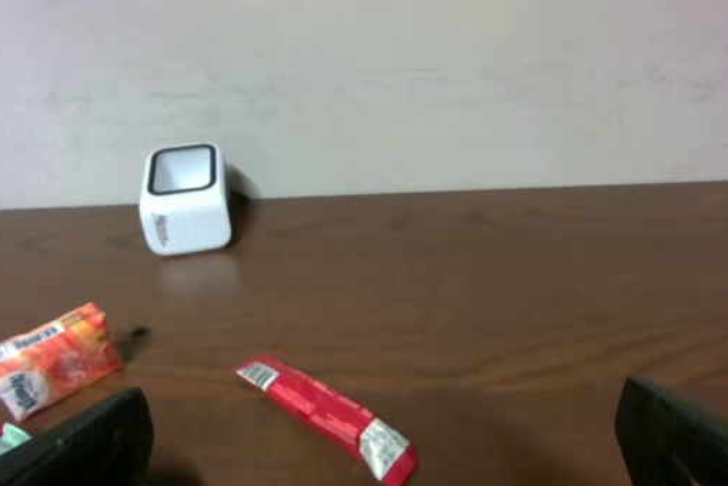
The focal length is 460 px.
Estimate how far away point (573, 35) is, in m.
0.498
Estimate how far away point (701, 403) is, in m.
0.289
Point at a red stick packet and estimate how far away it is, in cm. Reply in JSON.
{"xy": [314, 402], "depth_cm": 29.1}
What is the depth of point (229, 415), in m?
0.305
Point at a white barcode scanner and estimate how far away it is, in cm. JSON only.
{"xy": [184, 185], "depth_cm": 50.0}
